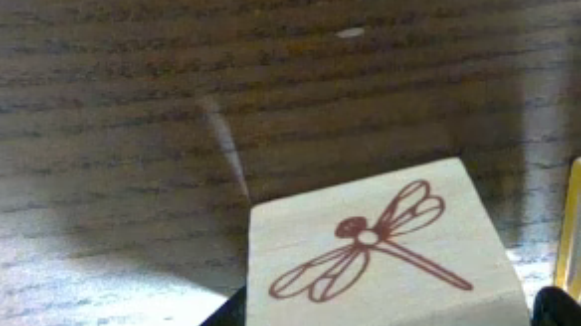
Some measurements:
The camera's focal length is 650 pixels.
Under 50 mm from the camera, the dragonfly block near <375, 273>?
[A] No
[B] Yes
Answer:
[A]
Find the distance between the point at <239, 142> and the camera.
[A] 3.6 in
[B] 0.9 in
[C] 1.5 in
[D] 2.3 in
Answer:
[A]
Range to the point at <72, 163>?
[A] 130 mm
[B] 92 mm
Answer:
[B]
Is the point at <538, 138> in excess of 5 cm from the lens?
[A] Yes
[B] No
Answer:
[A]
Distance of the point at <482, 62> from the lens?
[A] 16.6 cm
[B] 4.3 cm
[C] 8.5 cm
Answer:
[C]
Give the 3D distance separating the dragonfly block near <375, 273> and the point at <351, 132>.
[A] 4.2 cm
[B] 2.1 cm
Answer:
[B]
